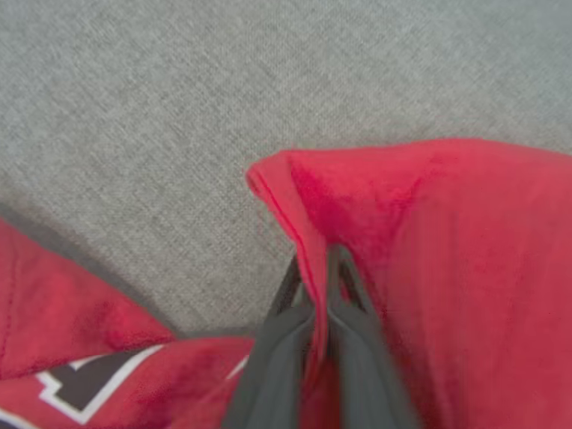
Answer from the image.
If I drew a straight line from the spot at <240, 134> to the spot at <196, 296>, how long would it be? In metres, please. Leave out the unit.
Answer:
0.051
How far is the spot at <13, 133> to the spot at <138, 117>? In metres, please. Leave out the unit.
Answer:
0.038
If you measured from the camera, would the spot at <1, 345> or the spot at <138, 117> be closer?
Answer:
spot at <1, 345>
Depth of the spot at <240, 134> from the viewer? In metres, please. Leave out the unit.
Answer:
0.117
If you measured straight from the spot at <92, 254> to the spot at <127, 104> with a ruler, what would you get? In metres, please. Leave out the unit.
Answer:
0.047
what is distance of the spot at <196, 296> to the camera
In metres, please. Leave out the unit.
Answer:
0.113
